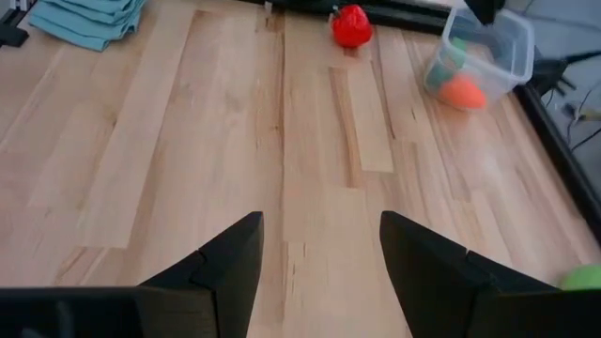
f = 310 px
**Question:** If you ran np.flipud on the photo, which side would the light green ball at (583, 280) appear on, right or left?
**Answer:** Right

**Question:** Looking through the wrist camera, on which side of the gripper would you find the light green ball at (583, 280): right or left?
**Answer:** Right

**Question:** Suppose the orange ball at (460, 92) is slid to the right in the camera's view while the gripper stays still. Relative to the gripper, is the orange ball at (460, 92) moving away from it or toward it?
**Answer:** Away from it

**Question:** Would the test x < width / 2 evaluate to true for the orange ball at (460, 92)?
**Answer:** No

